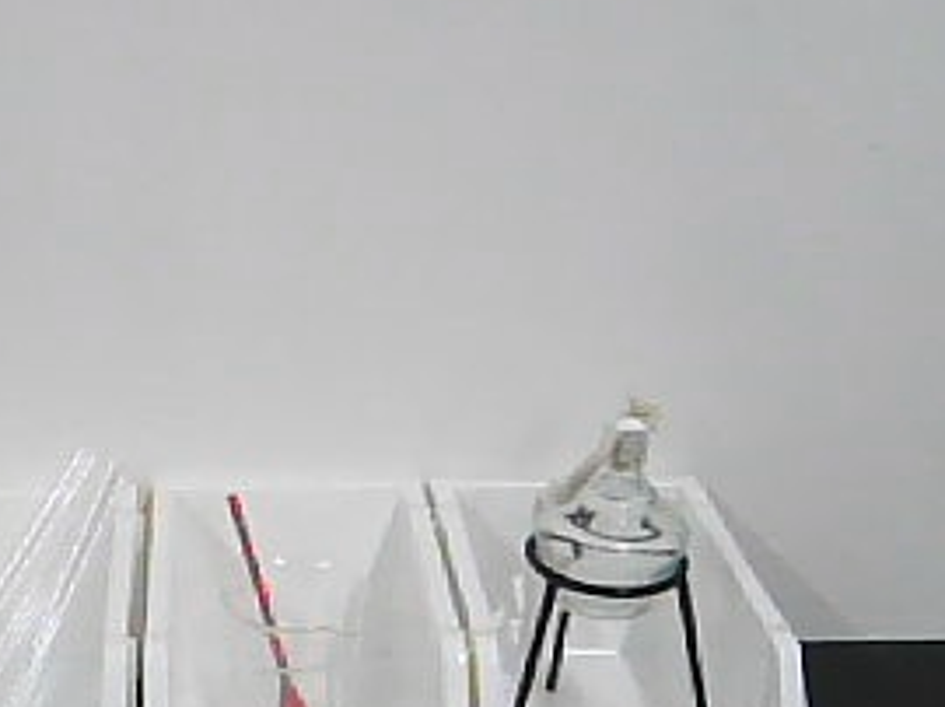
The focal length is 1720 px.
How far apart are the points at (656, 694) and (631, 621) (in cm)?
5.3
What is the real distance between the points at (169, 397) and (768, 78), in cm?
36.2
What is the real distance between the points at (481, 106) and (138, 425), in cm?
25.6
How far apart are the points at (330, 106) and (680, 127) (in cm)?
18.6
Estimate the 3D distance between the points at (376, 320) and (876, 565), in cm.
34.3
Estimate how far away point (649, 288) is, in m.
0.94
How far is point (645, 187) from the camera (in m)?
0.92
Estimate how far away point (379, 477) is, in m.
0.98
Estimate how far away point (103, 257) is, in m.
0.93
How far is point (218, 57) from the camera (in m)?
0.89
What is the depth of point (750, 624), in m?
0.85
